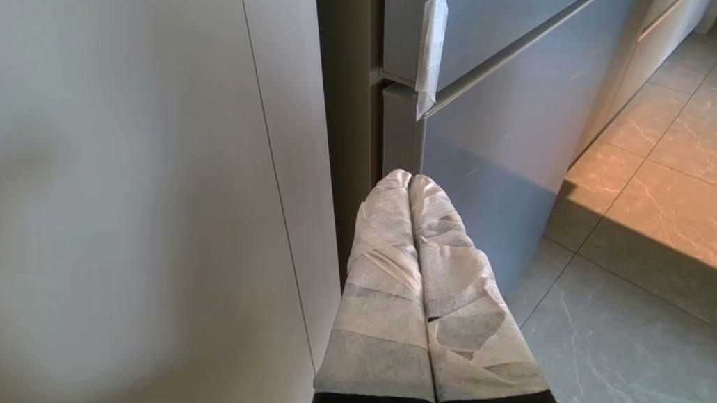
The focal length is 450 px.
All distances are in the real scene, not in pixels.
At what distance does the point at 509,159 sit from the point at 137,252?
1.591 feet

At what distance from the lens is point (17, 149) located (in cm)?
22.3

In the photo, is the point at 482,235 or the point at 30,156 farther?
the point at 482,235

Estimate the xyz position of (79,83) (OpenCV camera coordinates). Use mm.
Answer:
(-141, -60, 232)

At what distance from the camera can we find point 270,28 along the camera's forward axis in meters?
0.310

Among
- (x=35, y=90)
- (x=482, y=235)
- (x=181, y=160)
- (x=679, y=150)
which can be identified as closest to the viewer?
(x=35, y=90)

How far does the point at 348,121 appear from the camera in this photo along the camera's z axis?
432 millimetres

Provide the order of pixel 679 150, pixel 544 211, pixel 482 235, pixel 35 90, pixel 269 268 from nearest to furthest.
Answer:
pixel 35 90 < pixel 269 268 < pixel 482 235 < pixel 544 211 < pixel 679 150

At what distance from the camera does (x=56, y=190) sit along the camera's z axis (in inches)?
9.69

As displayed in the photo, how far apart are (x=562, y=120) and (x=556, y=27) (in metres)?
0.260

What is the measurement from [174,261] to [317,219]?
16.1cm

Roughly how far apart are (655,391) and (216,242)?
42.30 inches

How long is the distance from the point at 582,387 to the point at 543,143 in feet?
2.026

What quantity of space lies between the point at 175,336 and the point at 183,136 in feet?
0.582

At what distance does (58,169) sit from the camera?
24.2cm

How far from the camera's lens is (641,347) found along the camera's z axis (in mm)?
1061

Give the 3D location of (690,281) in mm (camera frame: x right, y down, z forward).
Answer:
(898, 217, 1190)

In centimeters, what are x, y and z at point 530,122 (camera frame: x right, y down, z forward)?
(23.9, -10.9, 62.5)

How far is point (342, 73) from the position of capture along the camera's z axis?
40.4 centimetres

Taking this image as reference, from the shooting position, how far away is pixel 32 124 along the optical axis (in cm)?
22.3

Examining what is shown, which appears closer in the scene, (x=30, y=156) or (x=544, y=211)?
(x=30, y=156)

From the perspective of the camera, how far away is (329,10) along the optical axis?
1.214 feet

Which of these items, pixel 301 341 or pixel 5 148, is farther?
pixel 301 341
